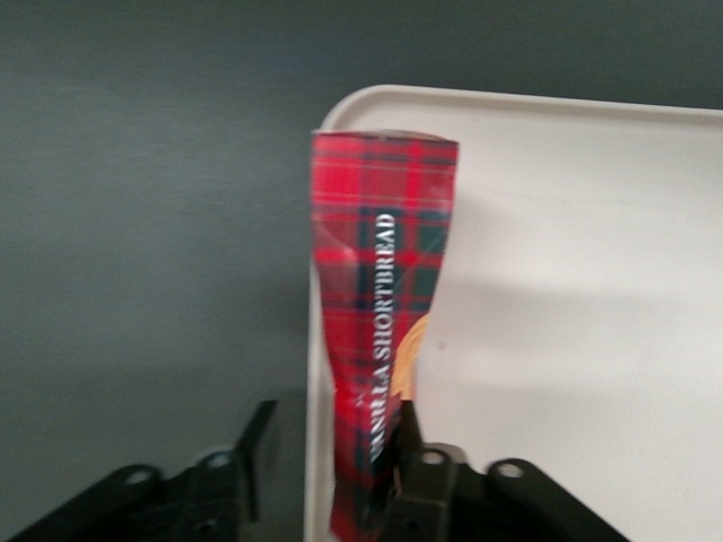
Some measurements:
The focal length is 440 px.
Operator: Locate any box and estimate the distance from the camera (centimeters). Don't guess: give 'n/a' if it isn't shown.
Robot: (377, 316), 12 cm
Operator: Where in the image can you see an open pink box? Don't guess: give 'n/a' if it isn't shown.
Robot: n/a
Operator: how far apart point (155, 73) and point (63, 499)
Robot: 22 cm
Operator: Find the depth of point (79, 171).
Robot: 21 cm
